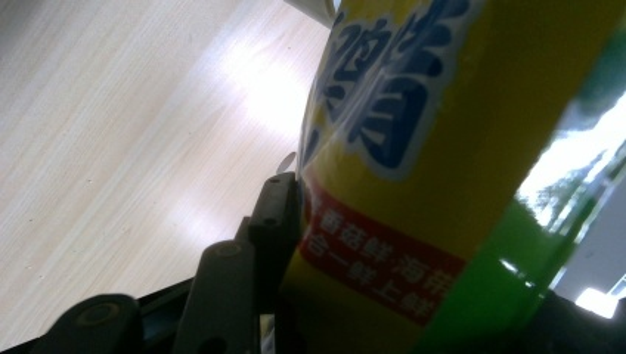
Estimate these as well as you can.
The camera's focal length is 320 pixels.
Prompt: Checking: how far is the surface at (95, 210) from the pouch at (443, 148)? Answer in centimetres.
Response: roughly 24.9 cm

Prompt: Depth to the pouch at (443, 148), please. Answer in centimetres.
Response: Its depth is about 5.6 cm.

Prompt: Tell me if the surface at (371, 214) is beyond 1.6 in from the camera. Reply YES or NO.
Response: YES.

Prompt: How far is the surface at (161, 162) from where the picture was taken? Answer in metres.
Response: I'd estimate 0.245 m.

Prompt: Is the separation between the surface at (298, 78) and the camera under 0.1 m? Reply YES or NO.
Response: NO.

